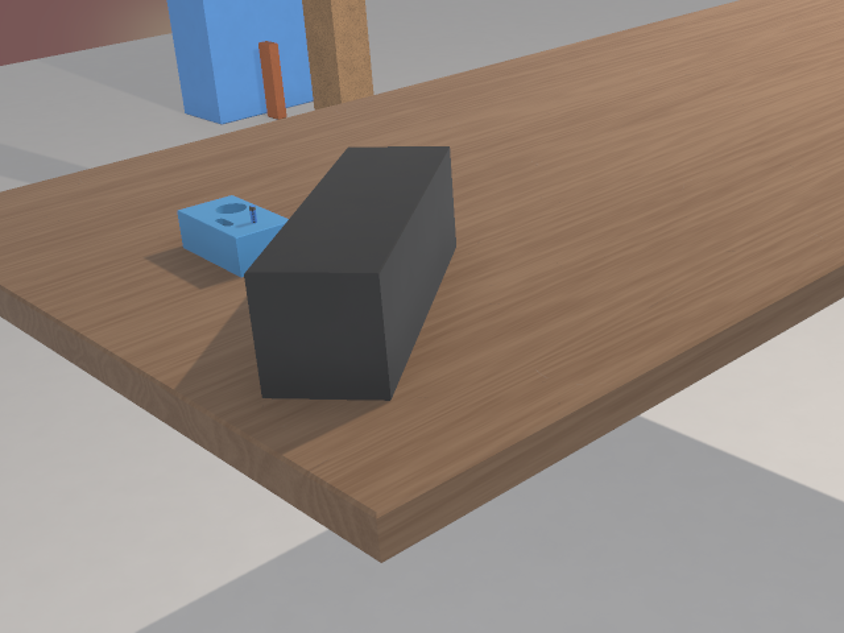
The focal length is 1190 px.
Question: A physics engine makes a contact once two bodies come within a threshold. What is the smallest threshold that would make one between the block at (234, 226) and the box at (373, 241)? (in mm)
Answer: 40 millimetres

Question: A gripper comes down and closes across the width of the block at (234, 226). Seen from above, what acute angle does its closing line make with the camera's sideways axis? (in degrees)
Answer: 36°

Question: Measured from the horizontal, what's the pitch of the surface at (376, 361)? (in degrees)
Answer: 90°

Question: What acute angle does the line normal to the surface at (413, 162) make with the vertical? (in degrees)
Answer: 0°

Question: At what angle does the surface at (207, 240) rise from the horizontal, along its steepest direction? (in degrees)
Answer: 90°

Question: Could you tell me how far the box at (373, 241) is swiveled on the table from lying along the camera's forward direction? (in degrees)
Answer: 12°

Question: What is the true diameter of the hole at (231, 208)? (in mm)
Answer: 24 millimetres

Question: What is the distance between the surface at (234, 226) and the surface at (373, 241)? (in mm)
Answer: 218 millimetres

